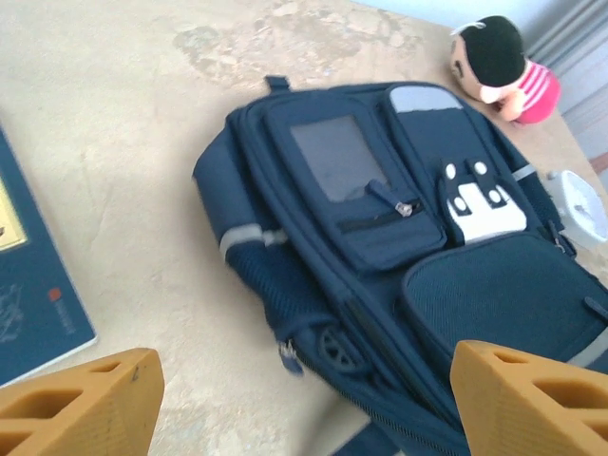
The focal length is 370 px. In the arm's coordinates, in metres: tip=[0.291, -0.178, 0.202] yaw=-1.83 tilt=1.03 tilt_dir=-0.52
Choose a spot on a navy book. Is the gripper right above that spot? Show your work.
Navy book: pixel (32, 285)
Where the gripper would land: (192, 410)
Gap right in the picture ≈ -0.111 m
Gap up in the picture ≈ 0.066 m
Picture right, in the arm's axes = (cos(yaw), sin(yaw)) = (cos(-1.83), sin(-1.83)) = (-0.256, -0.967)
Picture up, in the arm's axes = (-sin(yaw), cos(yaw)) = (0.967, -0.256)
Move = gap right × picture right + gap up × picture up = -0.111 × (-0.256, -0.967) + 0.066 × (0.967, -0.256) = (0.092, 0.090) m
New position = tip + move = (0.291, -0.178) + (0.092, 0.090) = (0.383, -0.088) m
Length of the move = √(0.092² + 0.090²) = 0.129 m
Lined up (within 0.02 m)? 0.129 ≥ 0.02, so no
